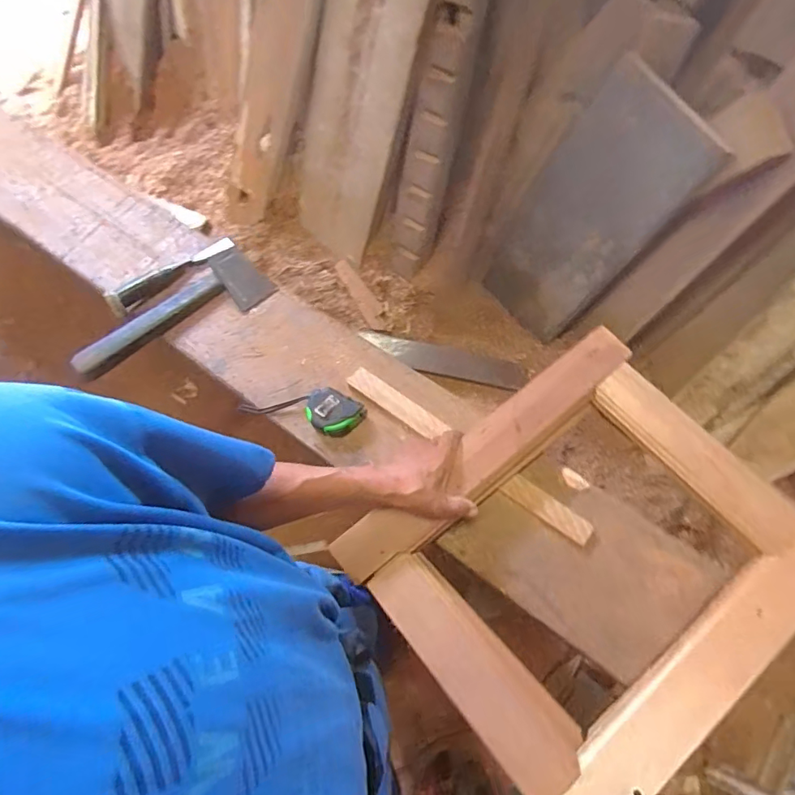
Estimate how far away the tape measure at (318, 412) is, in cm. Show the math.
Opposite edges: (243, 403), (347, 434)
Actual size: about 17.1 cm
Size in the image = sqrt((347 - 243)^2 + (434 - 403)^2) = 109 px
Focal length: about 500 px
Depth = focal length * actual size / size in the image = 500 * 17.1 / 109 = 78.4 cm
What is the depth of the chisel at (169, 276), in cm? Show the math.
Opposite edges: (111, 308), (234, 242)
Actual size: about 24.7 cm
Size in the image = sqrt((234 - 111)^2 + (308 - 242)^2) = 140 px
Depth = focal length * actual size / size in the image = 500 * 24.7 / 140 = 88.2 cm
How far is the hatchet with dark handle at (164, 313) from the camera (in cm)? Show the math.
Opposite edges: (70, 364), (262, 272)
Actual size: about 36.4 cm
Size in the image = sqrt((262 - 70)^2 + (364 - 272)^2) = 213 px
Depth = focal length * actual size / size in the image = 500 * 36.4 / 213 = 85.4 cm
